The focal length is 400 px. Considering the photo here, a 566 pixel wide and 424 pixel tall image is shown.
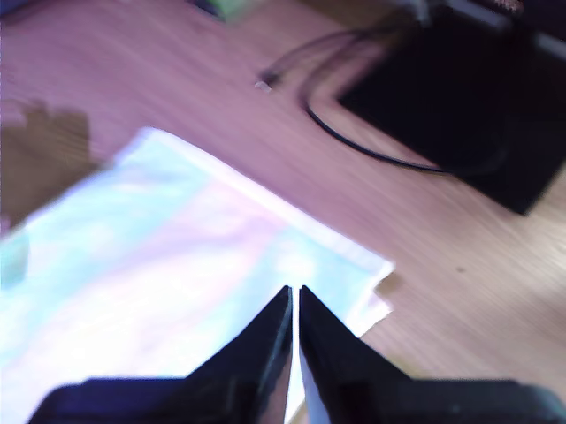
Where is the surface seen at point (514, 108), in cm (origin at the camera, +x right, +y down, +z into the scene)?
(18.7, -8.8, 33.4)

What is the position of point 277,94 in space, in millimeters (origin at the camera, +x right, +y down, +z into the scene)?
(-11, -110, 365)

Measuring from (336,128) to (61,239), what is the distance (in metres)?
0.233

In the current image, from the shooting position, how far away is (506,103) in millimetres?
337

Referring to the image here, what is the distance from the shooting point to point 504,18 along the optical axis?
0.379m

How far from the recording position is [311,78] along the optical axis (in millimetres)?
374

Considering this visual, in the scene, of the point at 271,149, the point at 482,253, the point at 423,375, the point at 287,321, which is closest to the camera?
the point at 287,321

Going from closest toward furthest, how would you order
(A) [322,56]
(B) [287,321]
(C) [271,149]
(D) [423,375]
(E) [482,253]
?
(B) [287,321]
(D) [423,375]
(E) [482,253]
(C) [271,149]
(A) [322,56]

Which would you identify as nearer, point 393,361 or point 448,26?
point 393,361

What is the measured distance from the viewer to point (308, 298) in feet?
0.389

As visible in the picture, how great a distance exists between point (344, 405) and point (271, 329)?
0.033 m

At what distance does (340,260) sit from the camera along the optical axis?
0.282 metres

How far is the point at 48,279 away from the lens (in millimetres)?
283

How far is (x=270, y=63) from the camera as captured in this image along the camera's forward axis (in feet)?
1.265

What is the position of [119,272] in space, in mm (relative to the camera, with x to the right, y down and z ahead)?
(-119, 41, 284)

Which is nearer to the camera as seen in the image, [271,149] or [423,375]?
[423,375]

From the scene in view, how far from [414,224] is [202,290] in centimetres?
15.9

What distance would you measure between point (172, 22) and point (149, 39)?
32 mm

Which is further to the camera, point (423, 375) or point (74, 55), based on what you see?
point (74, 55)

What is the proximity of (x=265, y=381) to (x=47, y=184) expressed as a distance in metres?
0.316

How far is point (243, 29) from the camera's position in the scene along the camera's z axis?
1.353 ft

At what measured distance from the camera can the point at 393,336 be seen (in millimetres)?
253

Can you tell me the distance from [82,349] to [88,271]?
5.4 cm
